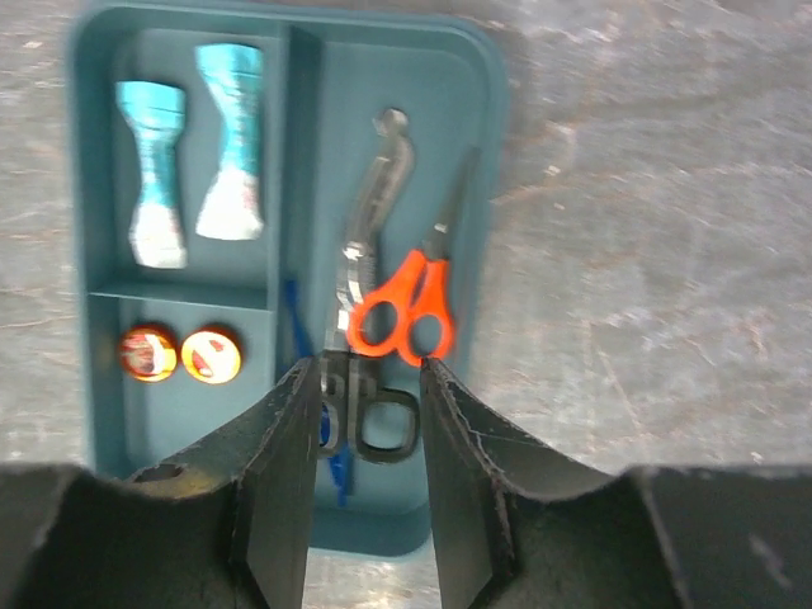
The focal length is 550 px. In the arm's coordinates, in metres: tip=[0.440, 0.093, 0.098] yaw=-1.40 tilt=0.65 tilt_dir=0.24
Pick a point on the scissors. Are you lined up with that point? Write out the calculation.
Scissors: pixel (424, 267)
Spot straight below the gripper: (381, 303)
Offset right in the image ~ 0.017 m
Offset up in the image ~ 0.014 m
Image right, in the arm's axes = (cos(yaw), sin(yaw)) = (cos(-1.40), sin(-1.40)) = (0.170, -0.985)
Image up, in the arm's axes = (-sin(yaw), cos(yaw)) = (0.985, 0.170)
Move = offset right * image right + offset up * image up = 0.017 * (0.170, -0.985) + 0.014 * (0.985, 0.170) = (0.017, -0.014) m
Target = tip + move = (0.440, 0.093) + (0.017, -0.014) = (0.457, 0.079) m
Length of the move = sqrt(0.017**2 + (-0.014)**2) = 0.022 m
Lined up (within 0.02 m)? 0.022 >= 0.02, so no
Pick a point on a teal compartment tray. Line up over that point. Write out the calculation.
Teal compartment tray: pixel (357, 64)
Spot straight below the gripper: (381, 303)
Offset right in the image ~ -0.010 m
Offset up in the image ~ 0.092 m
Image right, in the arm's axes = (cos(yaw), sin(yaw)) = (cos(-1.40), sin(-1.40)) = (0.170, -0.985)
Image up, in the arm's axes = (-sin(yaw), cos(yaw)) = (0.985, 0.170)
Move = offset right * image right + offset up * image up = -0.010 * (0.170, -0.985) + 0.092 * (0.985, 0.170) = (0.089, 0.025) m
Target = tip + move = (0.440, 0.093) + (0.089, 0.025) = (0.529, 0.118) m
Length of the move = sqrt(0.089**2 + 0.025**2) = 0.092 m
Lined up to begin with (within 0.02 m)? 0.092 >= 0.02, so no
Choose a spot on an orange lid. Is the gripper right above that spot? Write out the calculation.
Orange lid: pixel (211, 355)
Spot straight below the gripper: (381, 303)
Offset right in the image ~ -0.074 m
Offset up in the image ~ -0.025 m
Image right, in the arm's axes = (cos(yaw), sin(yaw)) = (cos(-1.40), sin(-1.40)) = (0.170, -0.985)
Image up, in the arm's axes = (-sin(yaw), cos(yaw)) = (0.985, 0.170)
Move = offset right * image right + offset up * image up = -0.074 * (0.170, -0.985) + (-0.025) * (0.985, 0.170) = (-0.037, 0.069) m
Target = tip + move = (0.440, 0.093) + (-0.037, 0.069) = (0.403, 0.162) m
Length of the move = sqrt((-0.037)**2 + 0.069**2) = 0.078 m
Lined up (within 0.02 m)? 0.078 >= 0.02, so no
